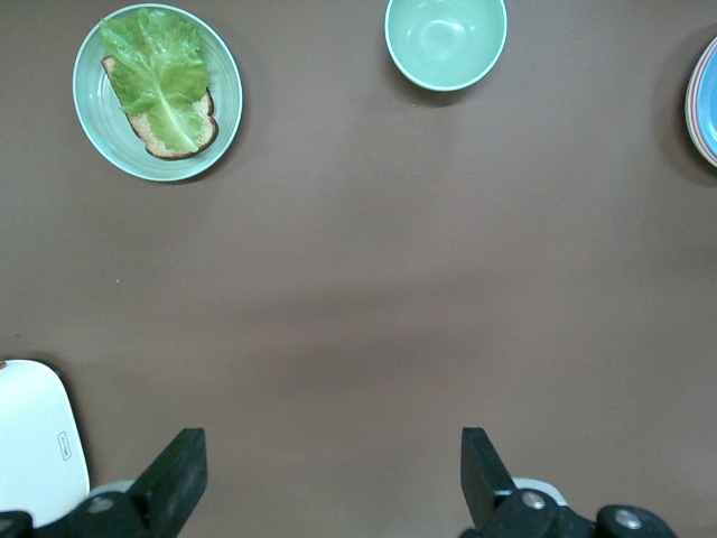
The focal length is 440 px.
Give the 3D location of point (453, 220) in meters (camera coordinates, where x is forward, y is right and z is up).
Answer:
(0.560, 0.117, 0.069)

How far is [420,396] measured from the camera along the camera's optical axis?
0.600m

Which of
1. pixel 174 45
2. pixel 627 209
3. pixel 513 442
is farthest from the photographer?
pixel 513 442

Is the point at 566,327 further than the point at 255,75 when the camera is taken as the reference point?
Yes

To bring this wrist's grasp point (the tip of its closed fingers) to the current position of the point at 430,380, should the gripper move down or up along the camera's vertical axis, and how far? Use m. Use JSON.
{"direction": "down", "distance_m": 0.084}

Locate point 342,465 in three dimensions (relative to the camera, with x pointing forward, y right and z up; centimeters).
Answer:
(61.8, -2.8, -27.4)

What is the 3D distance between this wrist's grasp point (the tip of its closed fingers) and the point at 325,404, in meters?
0.455

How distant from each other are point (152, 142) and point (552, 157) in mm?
495

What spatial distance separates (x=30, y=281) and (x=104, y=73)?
28.8 centimetres

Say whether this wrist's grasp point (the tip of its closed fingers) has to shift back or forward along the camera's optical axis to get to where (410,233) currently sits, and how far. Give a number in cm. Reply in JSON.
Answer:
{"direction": "forward", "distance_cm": 39.8}

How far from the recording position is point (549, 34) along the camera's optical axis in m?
0.524

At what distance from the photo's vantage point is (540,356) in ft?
1.944

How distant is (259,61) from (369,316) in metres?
0.348

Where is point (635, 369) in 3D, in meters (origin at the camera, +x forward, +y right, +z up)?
(0.597, 0.380, -0.132)

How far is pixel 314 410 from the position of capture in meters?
0.603

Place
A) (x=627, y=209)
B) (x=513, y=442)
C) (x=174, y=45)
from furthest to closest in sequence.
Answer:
(x=513, y=442) > (x=627, y=209) > (x=174, y=45)

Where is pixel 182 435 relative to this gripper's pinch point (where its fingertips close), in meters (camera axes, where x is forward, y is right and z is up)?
(-0.024, -0.048, 0.010)

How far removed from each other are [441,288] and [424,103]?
9.26 inches

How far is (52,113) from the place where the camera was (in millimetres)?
535

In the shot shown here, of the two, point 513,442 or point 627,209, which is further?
point 513,442

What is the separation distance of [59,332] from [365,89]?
51.8cm

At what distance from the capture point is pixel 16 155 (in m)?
0.543

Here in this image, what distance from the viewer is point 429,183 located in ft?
1.813

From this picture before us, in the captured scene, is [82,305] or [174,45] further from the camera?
[82,305]

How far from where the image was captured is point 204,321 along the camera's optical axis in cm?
58.1

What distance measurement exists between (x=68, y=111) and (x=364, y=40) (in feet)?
1.236

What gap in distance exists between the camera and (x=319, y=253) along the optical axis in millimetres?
566
